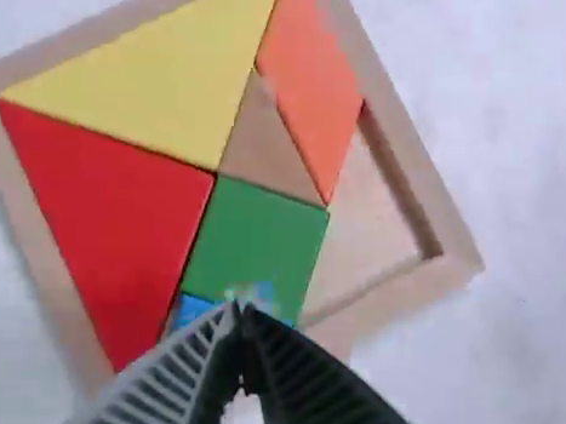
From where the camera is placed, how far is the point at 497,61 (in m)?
0.17

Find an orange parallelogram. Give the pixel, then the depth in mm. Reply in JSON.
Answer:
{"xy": [309, 72], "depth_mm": 162}

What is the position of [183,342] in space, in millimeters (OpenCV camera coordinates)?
(-20, 27, 111)

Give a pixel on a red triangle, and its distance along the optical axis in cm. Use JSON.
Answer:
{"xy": [109, 210], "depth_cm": 15.1}

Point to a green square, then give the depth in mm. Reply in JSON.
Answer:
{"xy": [255, 242], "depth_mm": 155}

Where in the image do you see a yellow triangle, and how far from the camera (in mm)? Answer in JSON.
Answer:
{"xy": [158, 79], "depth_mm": 156}

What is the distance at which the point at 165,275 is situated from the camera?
152mm

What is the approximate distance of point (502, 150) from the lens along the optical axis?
0.17m

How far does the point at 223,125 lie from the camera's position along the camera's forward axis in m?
0.16

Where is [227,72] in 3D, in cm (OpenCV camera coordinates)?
(-1.6, -4.0, 15.8)

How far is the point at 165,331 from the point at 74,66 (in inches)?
3.10

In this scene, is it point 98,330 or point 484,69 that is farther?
point 484,69

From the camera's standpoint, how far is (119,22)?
6.16 inches

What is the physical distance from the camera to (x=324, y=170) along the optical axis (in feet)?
0.52

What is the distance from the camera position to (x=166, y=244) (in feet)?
0.50

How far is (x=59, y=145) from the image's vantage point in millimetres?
151

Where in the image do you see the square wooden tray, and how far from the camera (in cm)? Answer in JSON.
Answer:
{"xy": [455, 259], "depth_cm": 16.1}

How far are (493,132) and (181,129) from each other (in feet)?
0.31

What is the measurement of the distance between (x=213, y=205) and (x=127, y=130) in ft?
0.10

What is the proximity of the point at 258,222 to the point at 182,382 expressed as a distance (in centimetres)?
6.3
